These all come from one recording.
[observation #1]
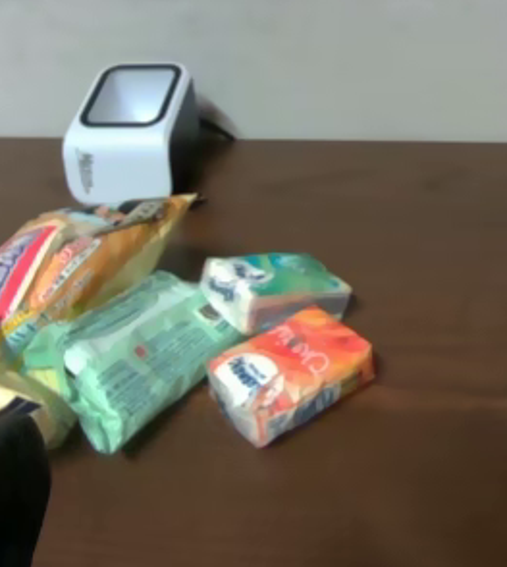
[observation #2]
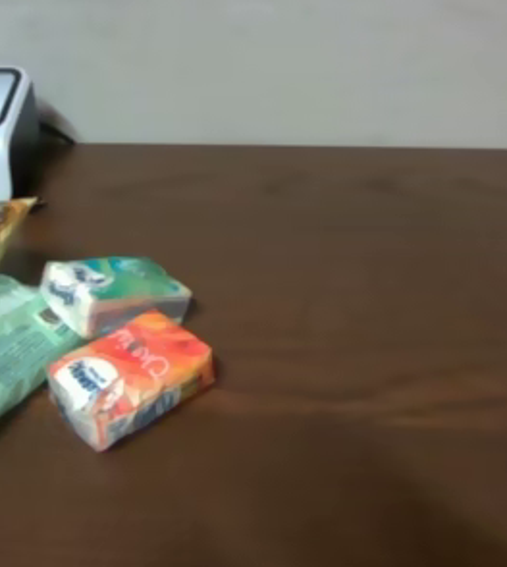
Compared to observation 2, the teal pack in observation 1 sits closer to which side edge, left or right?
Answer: Right.
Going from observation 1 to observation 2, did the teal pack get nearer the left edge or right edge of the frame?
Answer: Left edge.
